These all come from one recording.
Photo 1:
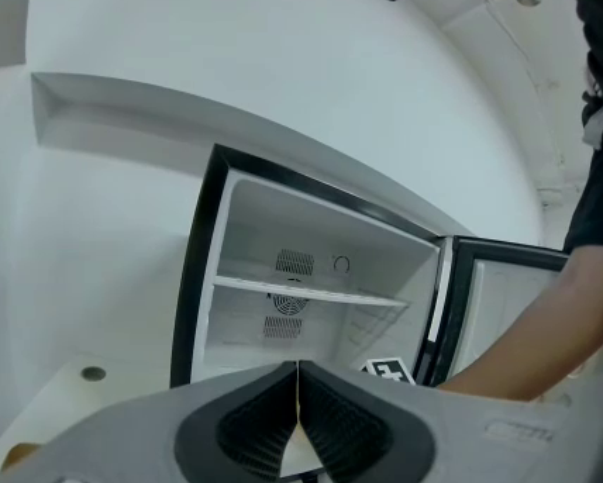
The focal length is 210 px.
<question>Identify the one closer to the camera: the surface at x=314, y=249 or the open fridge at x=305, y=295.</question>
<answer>Going with the open fridge at x=305, y=295.</answer>
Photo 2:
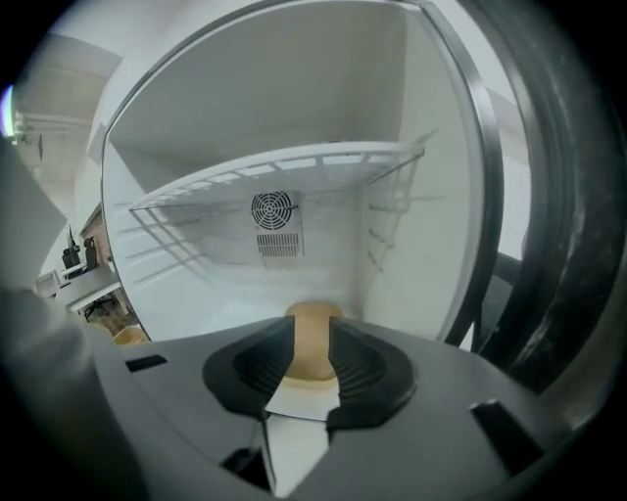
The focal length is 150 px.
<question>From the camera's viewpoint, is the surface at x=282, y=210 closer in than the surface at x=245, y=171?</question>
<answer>no</answer>
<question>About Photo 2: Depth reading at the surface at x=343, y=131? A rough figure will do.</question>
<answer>Its depth is about 211 mm.</answer>
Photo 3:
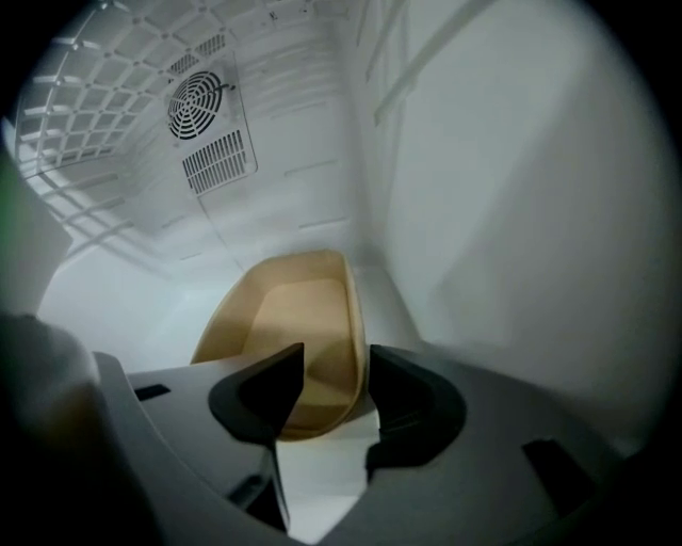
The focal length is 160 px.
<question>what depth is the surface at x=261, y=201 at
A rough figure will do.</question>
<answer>162 mm or so.</answer>
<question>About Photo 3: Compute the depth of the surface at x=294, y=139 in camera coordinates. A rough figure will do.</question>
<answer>I'd say 130 mm.</answer>
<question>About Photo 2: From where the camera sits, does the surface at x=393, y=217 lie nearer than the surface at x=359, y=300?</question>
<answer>yes</answer>
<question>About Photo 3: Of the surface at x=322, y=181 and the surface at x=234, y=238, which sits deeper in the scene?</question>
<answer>The more distant is the surface at x=234, y=238.</answer>
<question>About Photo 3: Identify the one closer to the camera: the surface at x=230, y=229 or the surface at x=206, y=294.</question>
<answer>Pretty sure it's the surface at x=230, y=229.</answer>
